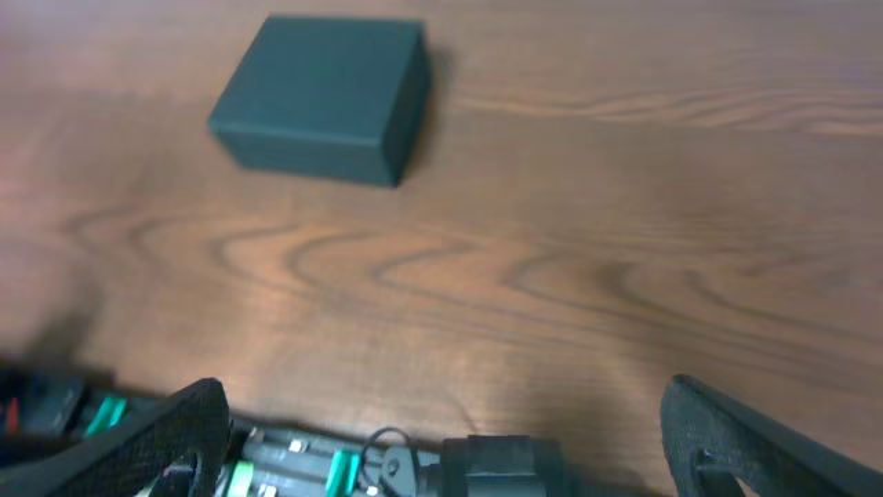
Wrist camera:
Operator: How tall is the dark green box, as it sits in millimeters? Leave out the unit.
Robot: 83
